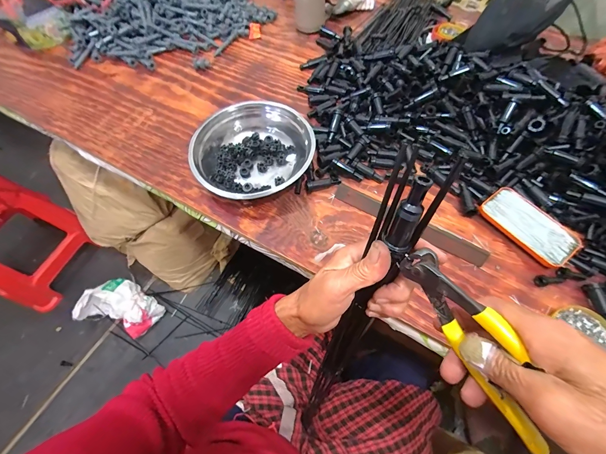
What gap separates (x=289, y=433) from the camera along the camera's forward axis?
48.3 cm

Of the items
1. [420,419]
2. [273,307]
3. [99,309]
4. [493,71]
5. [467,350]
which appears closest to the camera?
[467,350]

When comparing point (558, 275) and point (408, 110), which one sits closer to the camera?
point (558, 275)

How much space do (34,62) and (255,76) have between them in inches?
24.40

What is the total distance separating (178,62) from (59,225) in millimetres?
837

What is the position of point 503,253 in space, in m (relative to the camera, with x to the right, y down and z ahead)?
(0.329, 0.044, 0.483)

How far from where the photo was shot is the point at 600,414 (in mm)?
149

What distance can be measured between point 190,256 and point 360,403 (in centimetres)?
79.9

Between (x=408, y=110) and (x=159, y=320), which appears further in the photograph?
(x=159, y=320)

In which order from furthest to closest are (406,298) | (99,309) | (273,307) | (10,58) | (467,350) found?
(99,309), (10,58), (273,307), (406,298), (467,350)

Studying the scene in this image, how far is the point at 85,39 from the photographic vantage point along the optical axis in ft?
2.520

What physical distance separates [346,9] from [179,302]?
1.187 m

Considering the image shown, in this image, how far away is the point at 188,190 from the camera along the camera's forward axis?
56.0cm

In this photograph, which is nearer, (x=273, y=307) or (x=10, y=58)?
(x=273, y=307)

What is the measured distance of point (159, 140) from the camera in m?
0.643

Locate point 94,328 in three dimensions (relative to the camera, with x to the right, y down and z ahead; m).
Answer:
(-0.857, 0.417, 1.208)

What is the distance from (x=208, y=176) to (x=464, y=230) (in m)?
0.471

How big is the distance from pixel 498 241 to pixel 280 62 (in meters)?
0.639

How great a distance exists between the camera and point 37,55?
0.802m

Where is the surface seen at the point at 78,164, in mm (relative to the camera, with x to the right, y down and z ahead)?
(-631, -178, 830)

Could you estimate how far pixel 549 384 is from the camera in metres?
0.170

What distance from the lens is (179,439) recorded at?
0.898 feet

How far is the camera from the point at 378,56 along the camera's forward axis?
660 millimetres
